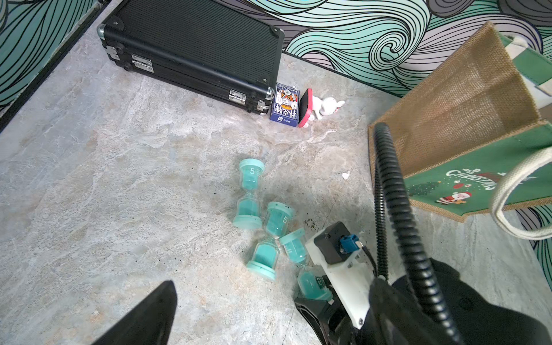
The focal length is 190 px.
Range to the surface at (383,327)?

0.084 m.

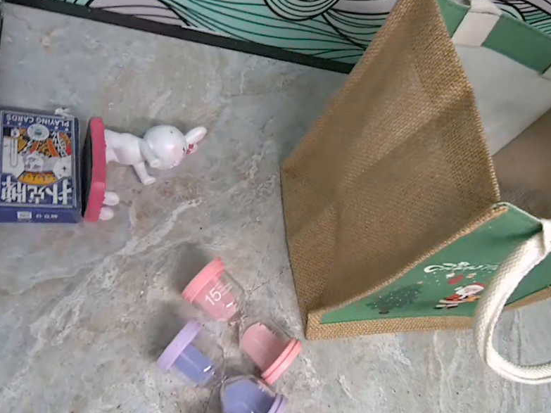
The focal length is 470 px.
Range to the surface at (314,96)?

0.602 m.

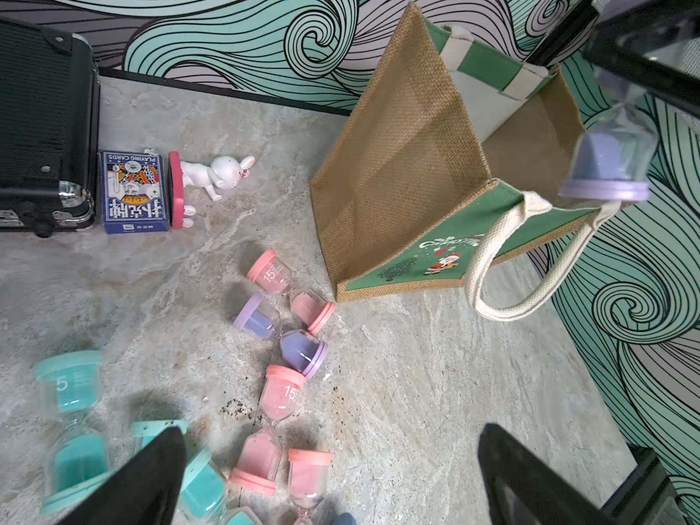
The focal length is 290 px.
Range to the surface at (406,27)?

0.275 m.

